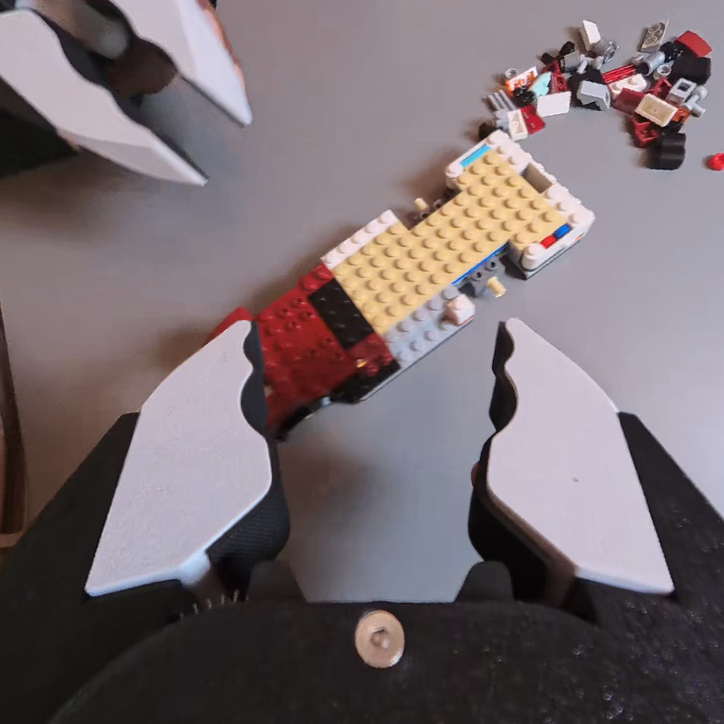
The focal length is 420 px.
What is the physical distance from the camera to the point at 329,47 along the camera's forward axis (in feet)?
0.829

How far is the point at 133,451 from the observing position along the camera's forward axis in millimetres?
82

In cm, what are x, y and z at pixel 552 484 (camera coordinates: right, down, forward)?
(3.4, 2.1, 7.2)

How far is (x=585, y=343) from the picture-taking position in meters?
0.182

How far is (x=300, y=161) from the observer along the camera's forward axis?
238mm

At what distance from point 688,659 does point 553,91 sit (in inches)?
9.74

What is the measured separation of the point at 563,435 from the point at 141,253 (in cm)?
24.7

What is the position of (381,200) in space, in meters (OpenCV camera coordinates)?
(0.012, -0.087, 0.221)

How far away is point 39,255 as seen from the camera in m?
0.263

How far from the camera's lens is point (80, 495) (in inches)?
2.93

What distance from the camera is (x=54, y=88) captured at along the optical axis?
160mm

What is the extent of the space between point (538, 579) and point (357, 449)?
0.433 ft

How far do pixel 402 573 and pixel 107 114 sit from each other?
21.7 cm

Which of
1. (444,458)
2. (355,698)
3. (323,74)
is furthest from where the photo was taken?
(323,74)

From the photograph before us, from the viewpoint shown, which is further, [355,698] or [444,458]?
[444,458]

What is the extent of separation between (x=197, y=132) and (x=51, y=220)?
10.7 centimetres

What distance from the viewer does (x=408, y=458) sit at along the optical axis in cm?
18.8

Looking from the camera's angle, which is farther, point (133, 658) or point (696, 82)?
point (696, 82)

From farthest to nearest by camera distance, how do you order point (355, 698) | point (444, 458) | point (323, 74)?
point (323, 74) > point (444, 458) > point (355, 698)

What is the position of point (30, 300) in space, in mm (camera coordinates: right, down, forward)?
(-195, -37, 256)

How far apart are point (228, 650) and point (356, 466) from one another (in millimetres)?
144

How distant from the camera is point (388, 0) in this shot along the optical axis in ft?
0.826

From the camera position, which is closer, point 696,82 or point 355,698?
point 355,698
